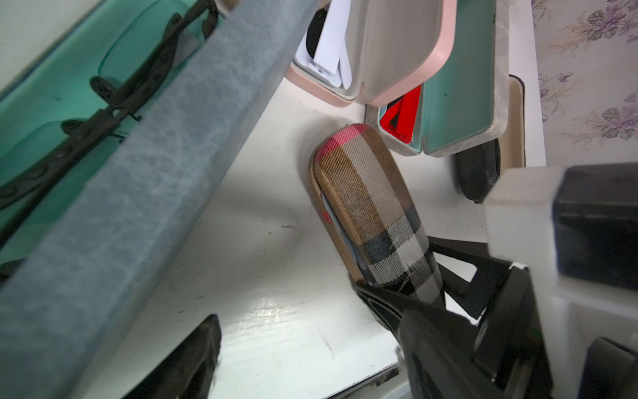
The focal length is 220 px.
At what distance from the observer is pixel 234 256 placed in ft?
0.45

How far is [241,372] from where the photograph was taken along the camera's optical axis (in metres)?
0.13

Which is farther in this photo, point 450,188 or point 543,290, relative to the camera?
point 450,188

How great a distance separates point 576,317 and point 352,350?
0.457 feet

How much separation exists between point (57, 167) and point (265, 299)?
11.7 centimetres

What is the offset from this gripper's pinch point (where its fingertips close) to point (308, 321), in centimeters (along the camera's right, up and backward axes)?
(-0.6, -3.2, -6.4)

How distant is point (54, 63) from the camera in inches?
3.88

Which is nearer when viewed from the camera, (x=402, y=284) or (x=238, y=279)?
(x=238, y=279)

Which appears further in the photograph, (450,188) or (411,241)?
(450,188)

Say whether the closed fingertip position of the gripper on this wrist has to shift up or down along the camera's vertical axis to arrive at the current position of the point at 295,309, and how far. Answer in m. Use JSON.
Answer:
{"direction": "down", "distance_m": 0.022}

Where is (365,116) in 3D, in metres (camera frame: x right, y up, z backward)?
(0.045, 0.069, -0.204)

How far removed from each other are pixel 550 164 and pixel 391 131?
2.077ft

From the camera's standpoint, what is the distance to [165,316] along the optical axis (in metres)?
0.12

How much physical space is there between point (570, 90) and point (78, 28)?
33.71 inches

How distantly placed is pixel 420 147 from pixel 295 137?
0.13 m

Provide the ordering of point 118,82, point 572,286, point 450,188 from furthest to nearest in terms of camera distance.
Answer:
point 450,188 → point 118,82 → point 572,286

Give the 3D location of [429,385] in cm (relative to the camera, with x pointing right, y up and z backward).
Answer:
(4.1, -6.3, -8.0)

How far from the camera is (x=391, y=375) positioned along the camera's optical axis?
0.651 ft

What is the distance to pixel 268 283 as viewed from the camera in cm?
14.6

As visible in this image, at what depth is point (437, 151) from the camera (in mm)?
209

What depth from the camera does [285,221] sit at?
15.6 centimetres

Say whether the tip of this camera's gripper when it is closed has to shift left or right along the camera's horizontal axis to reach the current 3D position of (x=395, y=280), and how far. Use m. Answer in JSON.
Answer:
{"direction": "right", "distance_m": 0.056}

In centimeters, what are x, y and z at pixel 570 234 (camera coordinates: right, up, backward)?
(8.4, -1.2, -7.3)

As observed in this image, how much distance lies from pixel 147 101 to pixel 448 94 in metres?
0.23

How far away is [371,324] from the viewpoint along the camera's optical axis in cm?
18.9

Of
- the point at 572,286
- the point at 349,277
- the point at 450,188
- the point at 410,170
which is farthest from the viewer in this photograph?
the point at 450,188

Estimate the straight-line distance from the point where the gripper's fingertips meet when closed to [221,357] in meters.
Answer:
0.07
